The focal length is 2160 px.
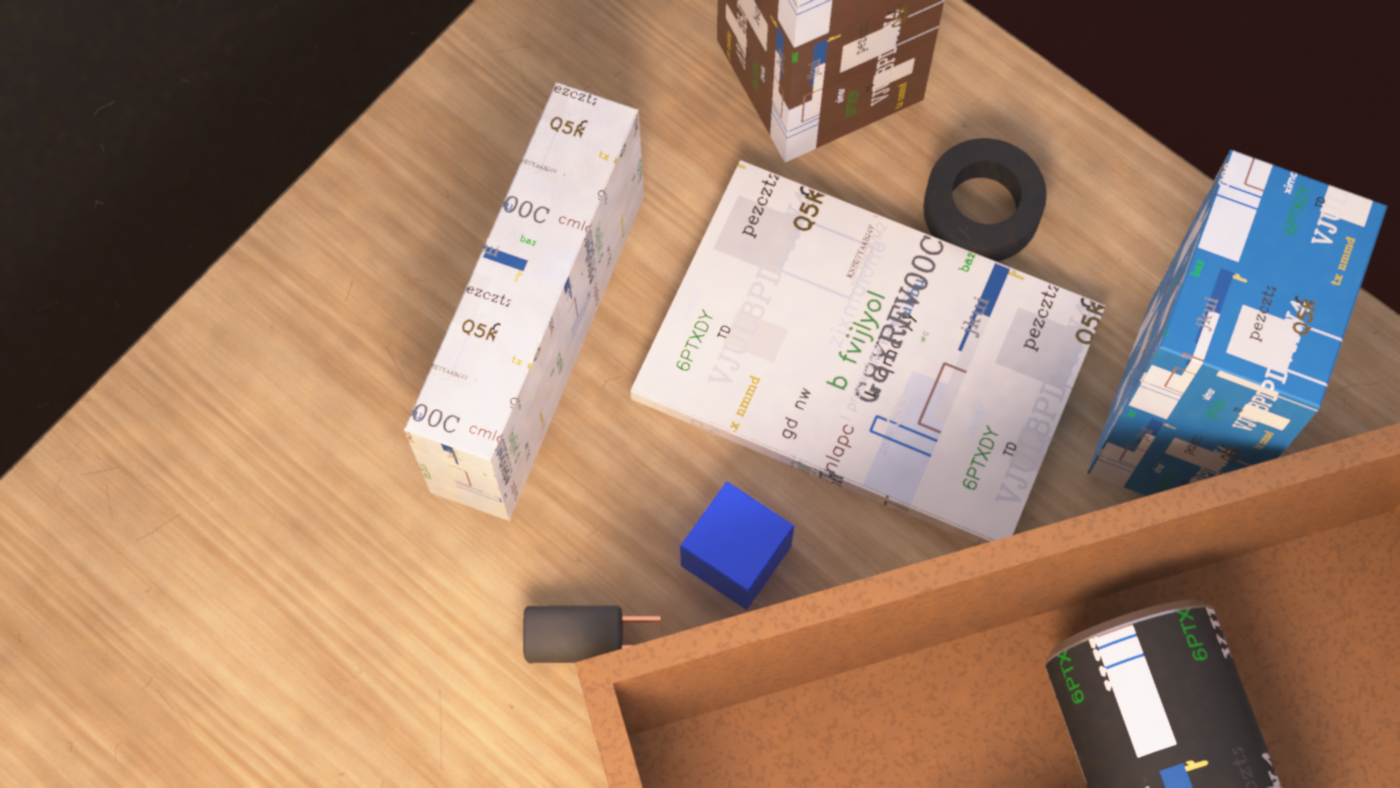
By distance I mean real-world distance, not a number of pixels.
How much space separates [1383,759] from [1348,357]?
185mm

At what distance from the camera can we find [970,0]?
5.726 ft

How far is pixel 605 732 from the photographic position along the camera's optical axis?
0.82 meters

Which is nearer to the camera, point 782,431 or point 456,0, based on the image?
point 782,431

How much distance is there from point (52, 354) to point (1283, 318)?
2.319ft

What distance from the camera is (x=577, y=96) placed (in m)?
0.93

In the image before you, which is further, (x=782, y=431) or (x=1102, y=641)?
(x=782, y=431)

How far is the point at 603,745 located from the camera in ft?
2.67

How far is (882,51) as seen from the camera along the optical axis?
961mm

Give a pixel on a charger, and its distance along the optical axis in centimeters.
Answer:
(574, 632), 92.5 centimeters

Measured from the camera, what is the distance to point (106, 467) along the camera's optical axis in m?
0.98

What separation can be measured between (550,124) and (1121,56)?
831 millimetres

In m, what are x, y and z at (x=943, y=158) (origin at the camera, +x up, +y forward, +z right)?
(0.109, 1.004, 0.113)

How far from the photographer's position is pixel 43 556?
37.89 inches

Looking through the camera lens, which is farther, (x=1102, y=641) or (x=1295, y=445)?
(x=1295, y=445)

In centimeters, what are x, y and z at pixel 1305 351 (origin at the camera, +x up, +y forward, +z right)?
(1.6, 81.7, 22.9)

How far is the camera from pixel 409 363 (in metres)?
0.99

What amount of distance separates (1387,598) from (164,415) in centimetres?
55.3
